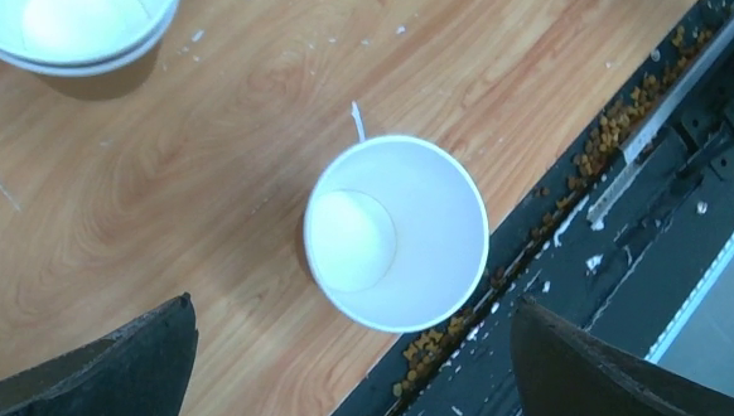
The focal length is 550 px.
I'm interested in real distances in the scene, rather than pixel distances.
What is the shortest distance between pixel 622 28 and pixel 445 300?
0.931ft

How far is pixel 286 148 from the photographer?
325 millimetres

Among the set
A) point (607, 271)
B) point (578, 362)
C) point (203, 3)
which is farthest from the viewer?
point (607, 271)

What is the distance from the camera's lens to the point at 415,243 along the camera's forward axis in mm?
314

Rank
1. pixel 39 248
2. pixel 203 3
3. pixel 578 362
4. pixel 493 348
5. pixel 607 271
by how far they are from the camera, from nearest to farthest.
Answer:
pixel 578 362
pixel 39 248
pixel 203 3
pixel 493 348
pixel 607 271

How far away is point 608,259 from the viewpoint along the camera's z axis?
1.293 feet

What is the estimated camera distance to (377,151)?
25.9cm

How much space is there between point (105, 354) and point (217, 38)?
0.844 feet

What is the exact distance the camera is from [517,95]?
0.38 m

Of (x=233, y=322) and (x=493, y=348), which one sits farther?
(x=493, y=348)

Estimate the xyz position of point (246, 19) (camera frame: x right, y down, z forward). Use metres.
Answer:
(-0.071, -0.110, 0.325)

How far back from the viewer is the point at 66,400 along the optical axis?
0.255 ft

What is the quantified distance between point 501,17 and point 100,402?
1.192ft

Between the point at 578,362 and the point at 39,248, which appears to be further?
the point at 39,248

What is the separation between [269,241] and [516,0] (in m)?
0.24

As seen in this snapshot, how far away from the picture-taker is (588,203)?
15.51 inches

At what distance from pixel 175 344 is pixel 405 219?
0.681 ft

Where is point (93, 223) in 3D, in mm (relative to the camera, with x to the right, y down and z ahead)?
(-146, 9, 287)

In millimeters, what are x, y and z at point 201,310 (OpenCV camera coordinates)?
(-93, 58, 301)

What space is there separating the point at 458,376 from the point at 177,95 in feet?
0.79

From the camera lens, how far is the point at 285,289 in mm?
317

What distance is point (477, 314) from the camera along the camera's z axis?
36.7 cm

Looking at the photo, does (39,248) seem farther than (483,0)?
No
